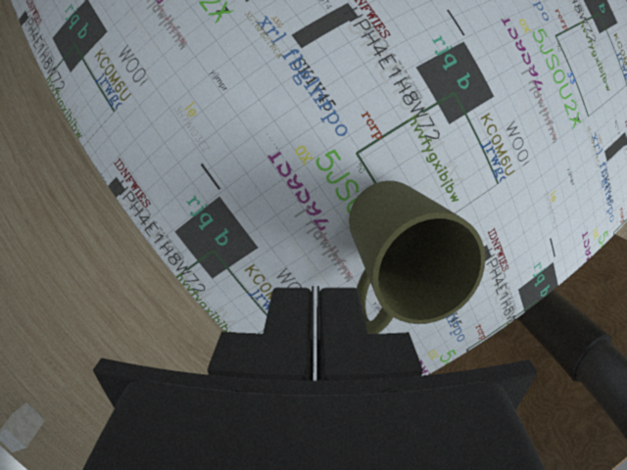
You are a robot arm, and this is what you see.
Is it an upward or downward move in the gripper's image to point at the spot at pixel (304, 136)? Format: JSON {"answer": "up"}
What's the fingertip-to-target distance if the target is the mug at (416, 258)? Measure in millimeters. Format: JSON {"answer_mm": 157}
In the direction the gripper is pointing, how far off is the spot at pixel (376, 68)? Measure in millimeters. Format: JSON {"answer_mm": 164}
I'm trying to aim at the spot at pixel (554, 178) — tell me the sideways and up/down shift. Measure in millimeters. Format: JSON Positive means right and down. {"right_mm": 242, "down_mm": -26}
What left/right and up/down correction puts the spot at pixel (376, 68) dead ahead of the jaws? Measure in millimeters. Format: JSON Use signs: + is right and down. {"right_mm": 48, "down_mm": -107}
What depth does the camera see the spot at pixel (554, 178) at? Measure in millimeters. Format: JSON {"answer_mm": 253}
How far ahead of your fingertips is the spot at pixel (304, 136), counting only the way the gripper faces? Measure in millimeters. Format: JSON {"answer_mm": 160}
